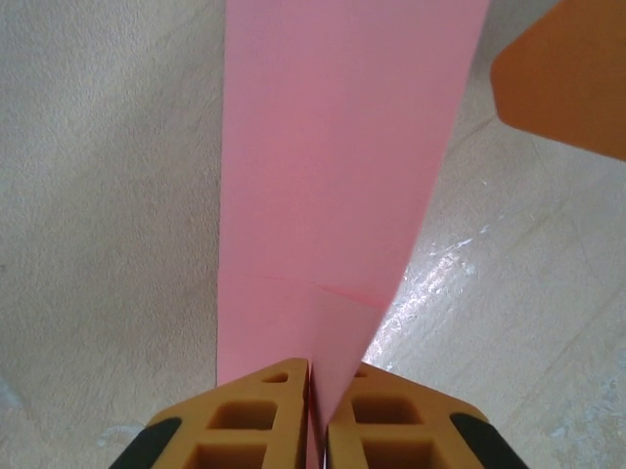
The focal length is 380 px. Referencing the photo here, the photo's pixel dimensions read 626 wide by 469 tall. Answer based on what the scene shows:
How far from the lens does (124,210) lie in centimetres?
11.6

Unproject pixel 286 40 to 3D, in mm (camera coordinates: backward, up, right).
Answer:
(-119, 60, -7)

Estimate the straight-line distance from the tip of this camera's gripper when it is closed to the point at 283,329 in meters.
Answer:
0.030

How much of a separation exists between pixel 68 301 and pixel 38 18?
83 mm

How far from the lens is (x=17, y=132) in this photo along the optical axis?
0.358 feet

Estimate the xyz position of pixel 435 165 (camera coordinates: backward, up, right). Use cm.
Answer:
(-12.3, 2.1, 4.1)

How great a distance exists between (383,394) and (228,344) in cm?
6.7

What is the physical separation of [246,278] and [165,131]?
0.053 meters

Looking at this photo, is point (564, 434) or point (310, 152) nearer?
point (310, 152)

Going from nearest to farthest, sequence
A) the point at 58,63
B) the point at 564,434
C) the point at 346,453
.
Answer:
1. the point at 346,453
2. the point at 58,63
3. the point at 564,434

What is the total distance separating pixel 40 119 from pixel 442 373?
157mm

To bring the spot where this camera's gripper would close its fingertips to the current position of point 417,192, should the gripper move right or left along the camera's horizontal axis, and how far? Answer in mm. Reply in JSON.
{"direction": "right", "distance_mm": 34}

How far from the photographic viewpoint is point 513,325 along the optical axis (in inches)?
5.76

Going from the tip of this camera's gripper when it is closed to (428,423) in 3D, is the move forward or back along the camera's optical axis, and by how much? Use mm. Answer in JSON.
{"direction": "back", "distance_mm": 33}

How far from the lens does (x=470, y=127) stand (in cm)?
13.8

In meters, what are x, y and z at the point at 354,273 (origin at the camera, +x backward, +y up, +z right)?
(-0.123, -0.013, 0.015)

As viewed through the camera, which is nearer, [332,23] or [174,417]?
[174,417]

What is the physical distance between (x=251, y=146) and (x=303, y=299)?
0.052 m

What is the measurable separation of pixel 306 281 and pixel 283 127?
5.0 centimetres

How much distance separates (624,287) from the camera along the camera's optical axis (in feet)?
0.511

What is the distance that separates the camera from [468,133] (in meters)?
0.138

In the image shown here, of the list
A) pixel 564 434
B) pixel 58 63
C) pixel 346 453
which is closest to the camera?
pixel 346 453

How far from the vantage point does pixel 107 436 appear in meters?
0.119

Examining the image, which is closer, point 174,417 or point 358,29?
point 174,417

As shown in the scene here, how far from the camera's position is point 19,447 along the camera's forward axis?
0.374 ft

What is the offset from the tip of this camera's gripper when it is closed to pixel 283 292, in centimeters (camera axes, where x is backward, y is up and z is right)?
(-2.9, 1.5, -0.9)

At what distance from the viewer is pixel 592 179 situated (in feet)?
0.491
